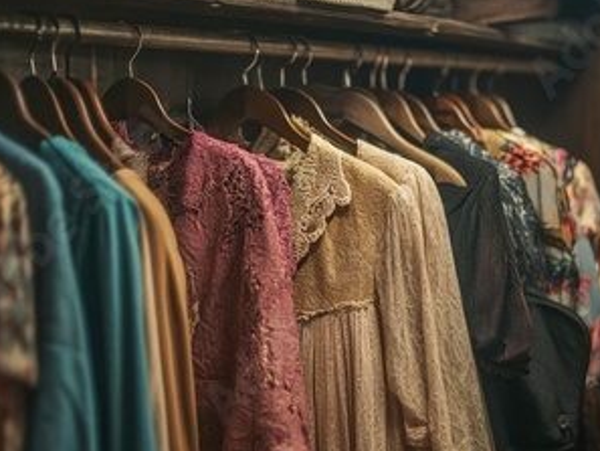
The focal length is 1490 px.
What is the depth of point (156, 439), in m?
2.092
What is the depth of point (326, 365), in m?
2.399
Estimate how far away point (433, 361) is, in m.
2.395
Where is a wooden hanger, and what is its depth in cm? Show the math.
Position in the image: (384, 132)
Opposite edges: (330, 96), (465, 185)
Size in the image = sqrt((465 - 330)^2 + (185 - 96)^2) = 162 px
Actual size ≈ 28.7 cm
Depth = focal length * actual size / size in the image = 1490 * 28.7 / 162 = 264.0 cm
